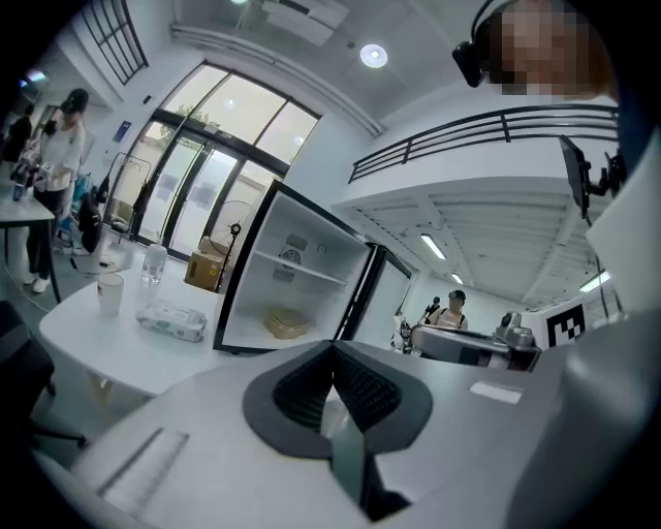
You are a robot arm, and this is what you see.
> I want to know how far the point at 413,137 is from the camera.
Approximately 2.038m.
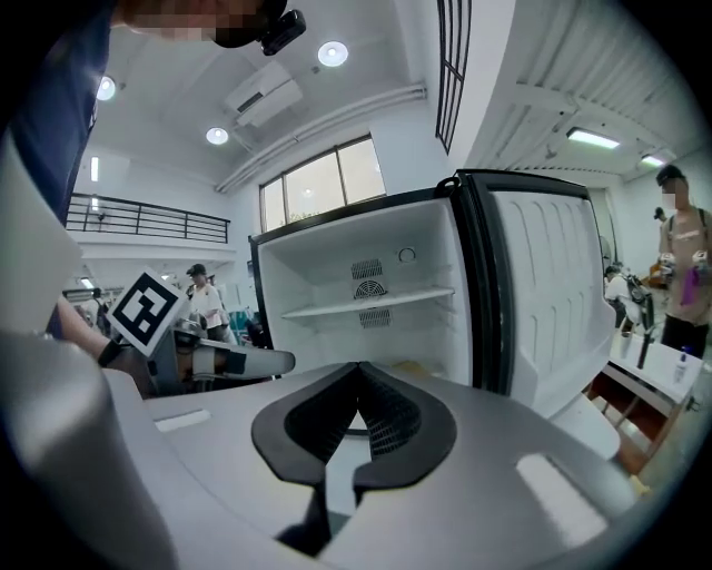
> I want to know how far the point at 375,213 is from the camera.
Approximately 0.265m.
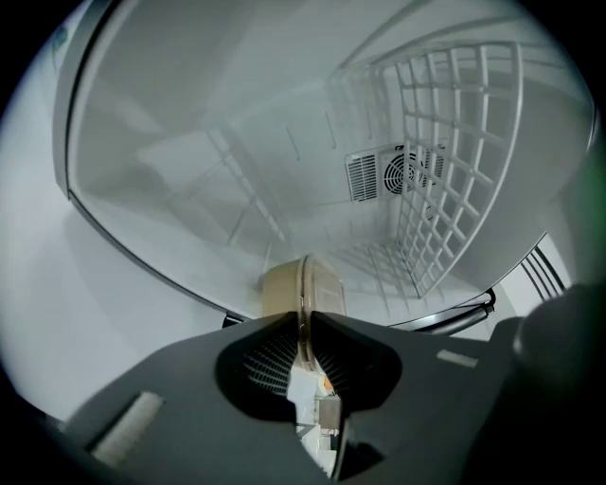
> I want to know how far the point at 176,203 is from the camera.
Approximately 0.088m.
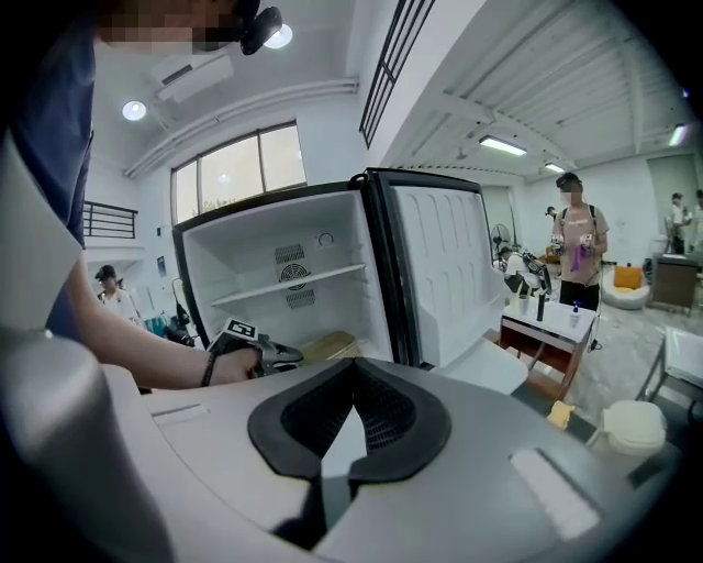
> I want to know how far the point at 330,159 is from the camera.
Approximately 2.834m.
